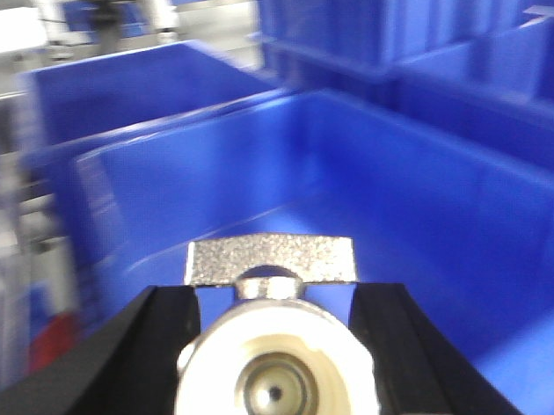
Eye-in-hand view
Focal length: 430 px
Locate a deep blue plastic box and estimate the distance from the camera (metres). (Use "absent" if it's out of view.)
column 418, row 200, 0.48 meters

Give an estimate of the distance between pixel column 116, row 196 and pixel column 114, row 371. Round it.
0.47 meters.

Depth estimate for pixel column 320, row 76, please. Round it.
0.78 meters.

